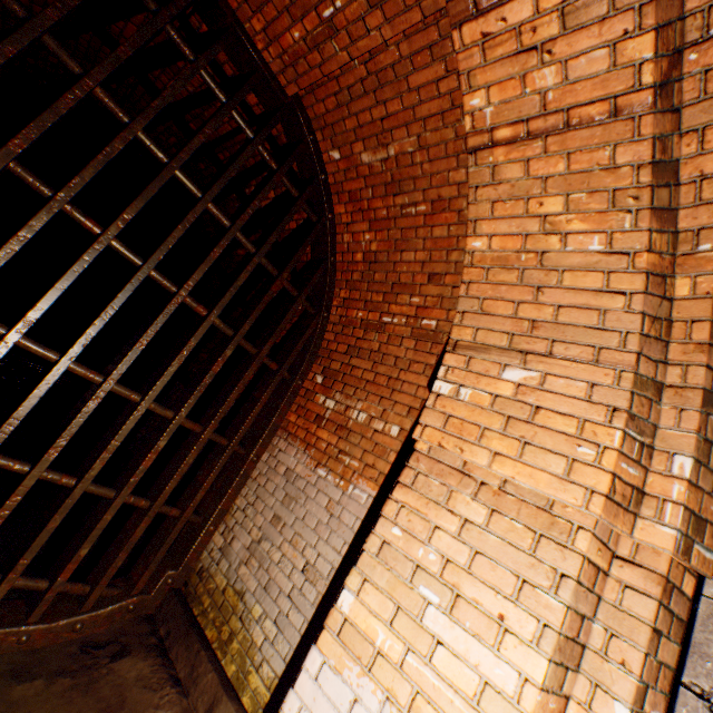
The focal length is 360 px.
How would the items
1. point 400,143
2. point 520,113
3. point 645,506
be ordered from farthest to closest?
point 400,143 → point 520,113 → point 645,506

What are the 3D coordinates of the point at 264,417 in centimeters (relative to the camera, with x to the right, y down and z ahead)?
(-95, 63, 369)

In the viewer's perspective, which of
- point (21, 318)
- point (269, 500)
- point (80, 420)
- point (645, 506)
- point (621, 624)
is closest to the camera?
point (621, 624)

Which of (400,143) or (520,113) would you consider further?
(400,143)

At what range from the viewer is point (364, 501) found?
2689mm

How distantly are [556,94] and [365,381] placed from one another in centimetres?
234

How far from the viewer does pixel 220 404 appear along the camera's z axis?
3285 mm

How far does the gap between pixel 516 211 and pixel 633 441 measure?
1.16 metres

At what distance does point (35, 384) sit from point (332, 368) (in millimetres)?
2266

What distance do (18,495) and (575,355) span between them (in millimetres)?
3430

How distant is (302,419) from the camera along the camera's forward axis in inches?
139

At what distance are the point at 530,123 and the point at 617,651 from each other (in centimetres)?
218

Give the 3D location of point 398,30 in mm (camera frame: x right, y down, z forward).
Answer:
(259, -2023, 2213)

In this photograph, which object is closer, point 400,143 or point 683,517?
point 683,517

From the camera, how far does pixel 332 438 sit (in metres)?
3.19

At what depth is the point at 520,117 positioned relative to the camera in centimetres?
161

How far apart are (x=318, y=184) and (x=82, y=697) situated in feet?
14.2

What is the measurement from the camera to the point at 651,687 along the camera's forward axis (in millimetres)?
1344

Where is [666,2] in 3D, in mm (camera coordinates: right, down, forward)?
(1076, -1227, 1236)

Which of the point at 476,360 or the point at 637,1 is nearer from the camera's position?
the point at 637,1

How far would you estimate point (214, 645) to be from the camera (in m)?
2.73

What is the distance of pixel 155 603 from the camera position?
309 cm

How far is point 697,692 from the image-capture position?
4.91 feet
